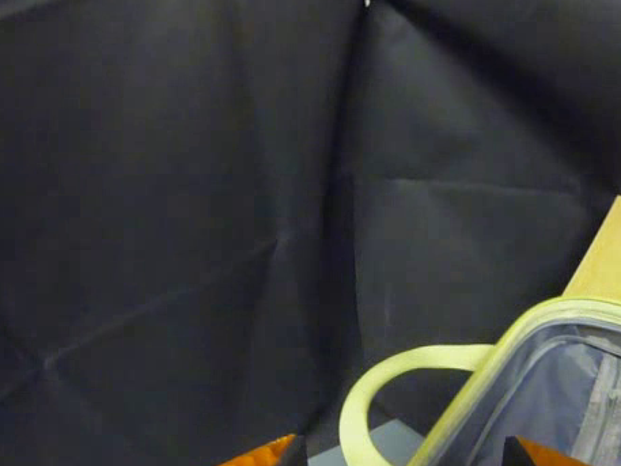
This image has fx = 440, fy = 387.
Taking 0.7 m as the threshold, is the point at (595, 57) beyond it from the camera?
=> no
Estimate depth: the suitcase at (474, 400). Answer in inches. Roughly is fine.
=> 9 in
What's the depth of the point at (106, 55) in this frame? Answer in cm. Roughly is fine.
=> 40 cm
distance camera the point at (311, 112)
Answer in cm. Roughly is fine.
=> 60 cm
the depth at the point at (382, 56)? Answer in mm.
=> 602 mm
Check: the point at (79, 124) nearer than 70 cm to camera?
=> yes
